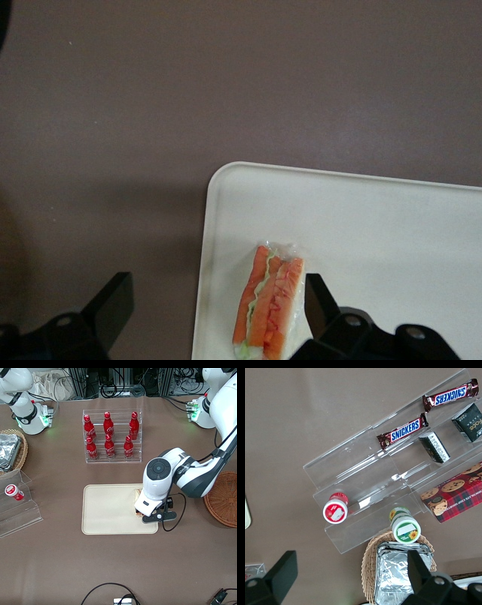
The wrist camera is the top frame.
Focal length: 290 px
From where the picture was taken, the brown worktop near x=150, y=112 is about 31.7 centimetres away.
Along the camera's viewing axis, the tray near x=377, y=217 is 31.0 centimetres out.
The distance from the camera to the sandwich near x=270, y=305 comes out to 25.0 centimetres.
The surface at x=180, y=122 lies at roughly 31.6 centimetres from the camera.
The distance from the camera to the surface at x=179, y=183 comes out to 32.0 centimetres.
